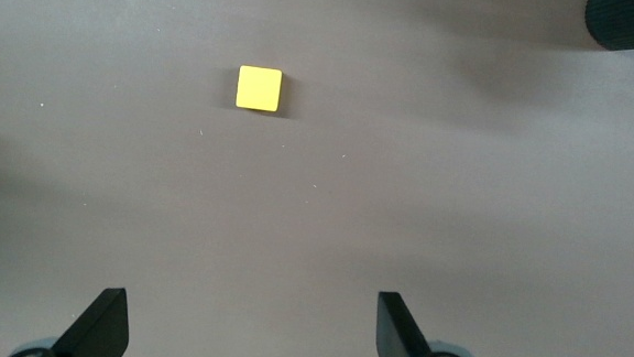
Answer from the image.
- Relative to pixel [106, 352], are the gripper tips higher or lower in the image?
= Higher
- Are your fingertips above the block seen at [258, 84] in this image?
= No
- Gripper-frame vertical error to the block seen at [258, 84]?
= 0.094 metres up
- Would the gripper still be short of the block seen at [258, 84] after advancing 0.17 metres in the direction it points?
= Yes
